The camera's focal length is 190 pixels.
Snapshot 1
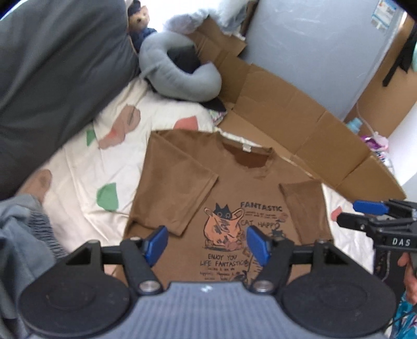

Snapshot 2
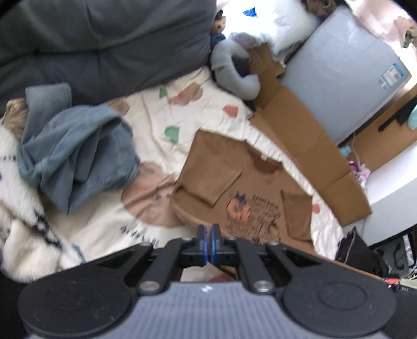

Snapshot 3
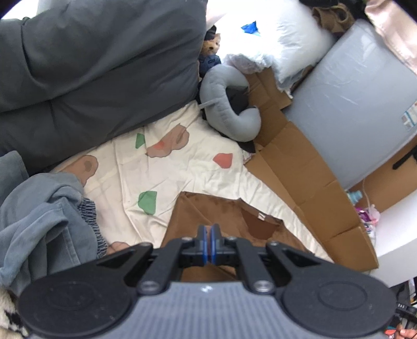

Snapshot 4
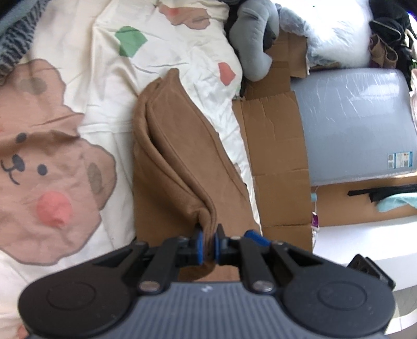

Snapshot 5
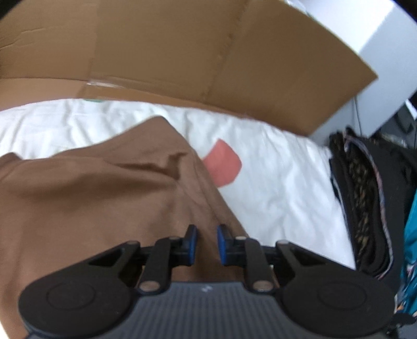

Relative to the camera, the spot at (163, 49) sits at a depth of 217 mm.
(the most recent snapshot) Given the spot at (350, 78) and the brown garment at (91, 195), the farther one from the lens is the spot at (350, 78).
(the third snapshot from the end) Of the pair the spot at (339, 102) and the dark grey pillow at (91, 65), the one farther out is the spot at (339, 102).
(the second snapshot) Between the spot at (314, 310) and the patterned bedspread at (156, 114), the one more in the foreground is the spot at (314, 310).
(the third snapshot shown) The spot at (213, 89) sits 529 mm from the camera.
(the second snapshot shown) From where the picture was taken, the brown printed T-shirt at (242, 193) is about 569 mm away.
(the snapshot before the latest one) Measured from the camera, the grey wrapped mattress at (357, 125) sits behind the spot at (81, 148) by 356 mm.
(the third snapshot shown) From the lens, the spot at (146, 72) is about 400 mm away.
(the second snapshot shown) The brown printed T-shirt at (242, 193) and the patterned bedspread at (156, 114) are 364 mm apart.
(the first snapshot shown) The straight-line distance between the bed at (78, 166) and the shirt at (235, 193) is 385 mm.
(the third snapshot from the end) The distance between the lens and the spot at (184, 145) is 560 mm.
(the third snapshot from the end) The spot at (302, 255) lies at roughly 72 mm from the camera.
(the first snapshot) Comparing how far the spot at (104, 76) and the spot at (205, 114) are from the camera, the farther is the spot at (205, 114).
